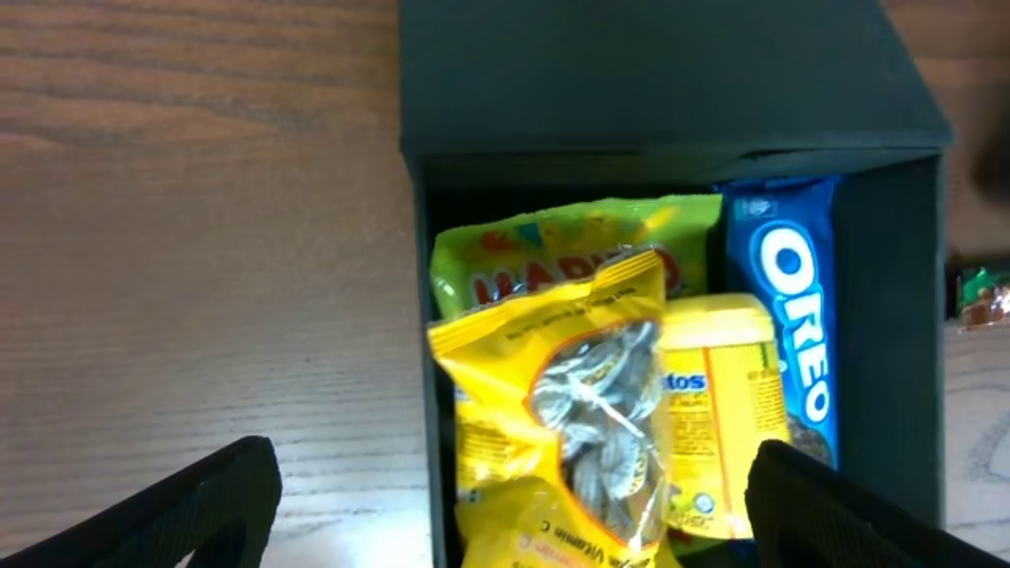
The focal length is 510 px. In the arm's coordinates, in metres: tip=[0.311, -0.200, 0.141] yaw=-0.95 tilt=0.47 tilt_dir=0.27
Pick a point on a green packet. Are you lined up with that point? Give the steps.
Green packet: at (529, 261)
Going straight down, the gripper lands at: (475, 401)
Error right in the picture ≈ 0.025 m
Error up in the picture ≈ 0.041 m
Picture right, in the arm's axes = (cos(yaw), sin(yaw)) = (cos(-0.95), sin(-0.95)) = (0.582, -0.813)
Picture up, in the arm's axes = (-sin(yaw), cos(yaw)) = (0.813, 0.582)
Move = error right × picture right + error up × picture up = 0.025 × (0.582, -0.813) + 0.041 × (0.813, 0.582) = (0.048, 0.004) m
Goal = tip + move = (0.311, -0.200) + (0.048, 0.004) = (0.359, -0.196) m
Length of the move = √(0.048² + 0.004²) = 0.048 m
Lined up (within 0.02 m)? 0.048 ≥ 0.02, so no
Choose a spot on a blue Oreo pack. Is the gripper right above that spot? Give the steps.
Blue Oreo pack: at (788, 338)
Going straight down, the gripper lands at: (475, 401)
Error right in the picture ≈ 0.132 m
Error up in the picture ≈ 0.011 m
Picture right, in the arm's axes = (cos(yaw), sin(yaw)) = (cos(-0.95), sin(-0.95)) = (0.582, -0.813)
Picture up, in the arm's axes = (-sin(yaw), cos(yaw)) = (0.813, 0.582)
Move = error right × picture right + error up × picture up = 0.132 × (0.582, -0.813) + 0.011 × (0.813, 0.582) = (0.086, -0.101) m
Goal = tip + move = (0.311, -0.200) + (0.086, -0.101) = (0.397, -0.301) m
Length of the move = √(0.086² + (-0.101)²) = 0.133 m
Lined up (within 0.02 m)? 0.133 ≥ 0.02, so no
